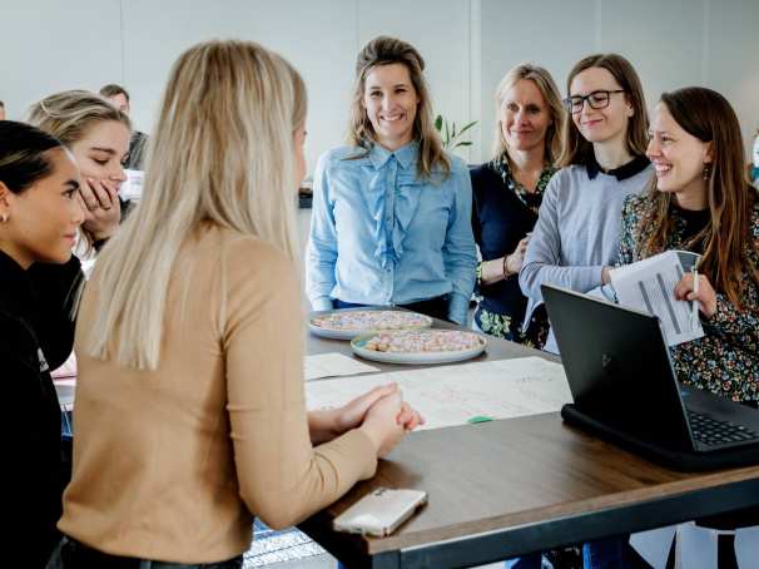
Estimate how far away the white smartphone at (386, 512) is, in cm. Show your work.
Edges: (333, 527), (426, 494)
Real size parallel to the image plane ≈ 12.3 cm
Apparent size = √((426 − 333)² + (527 − 494)²) = 99 px
Focal length ≈ 880 px
Depth = focal length × real size ÷ apparent size = 880 × 12.3 ÷ 99 = 109.3 cm
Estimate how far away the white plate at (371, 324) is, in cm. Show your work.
Edges: (309, 331), (431, 318)
Real size parallel to the image plane ≈ 31.2 cm
Apparent size = √((431 − 309)² + (331 − 318)²) = 123 px
Depth = focal length × real size ÷ apparent size = 880 × 31.2 ÷ 123 = 223.2 cm
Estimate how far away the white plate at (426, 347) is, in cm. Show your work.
Edges: (351, 347), (486, 347)
Real size parallel to the image plane ≈ 29.5 cm
Apparent size = 486 − 351 = 135 px
Depth = focal length × real size ÷ apparent size = 880 × 29.5 ÷ 135 = 192.3 cm
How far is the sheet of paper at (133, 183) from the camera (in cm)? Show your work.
Edges: (133, 169), (128, 200)
Real size parallel to the image plane ≈ 9.6 cm
Apparent size = √((133 − 128)² + (200 − 169)²) = 31 px
Depth = focal length × real size ÷ apparent size = 880 × 9.6 ÷ 31 = 272.5 cm
